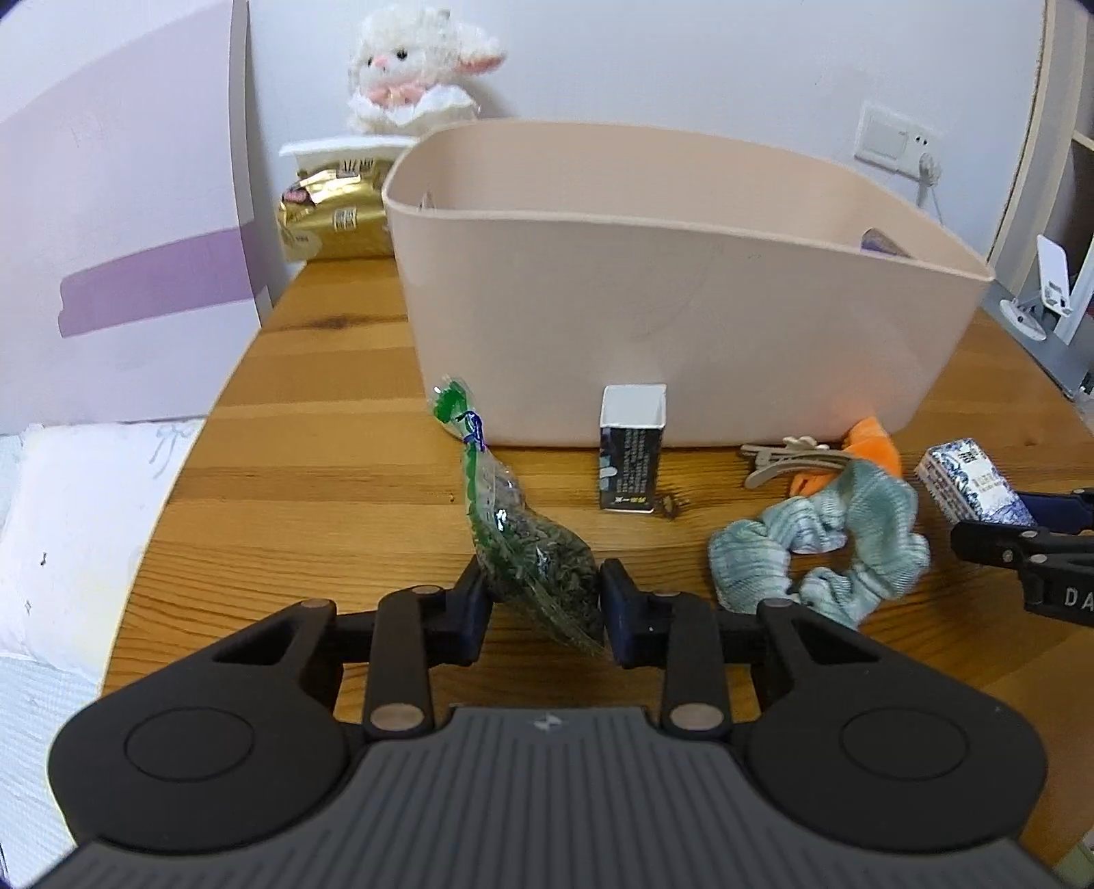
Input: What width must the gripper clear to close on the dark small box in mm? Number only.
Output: 23
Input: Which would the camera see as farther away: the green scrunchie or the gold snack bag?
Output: gold snack bag
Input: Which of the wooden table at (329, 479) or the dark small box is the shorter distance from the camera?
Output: dark small box
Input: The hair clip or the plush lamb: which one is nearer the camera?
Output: hair clip
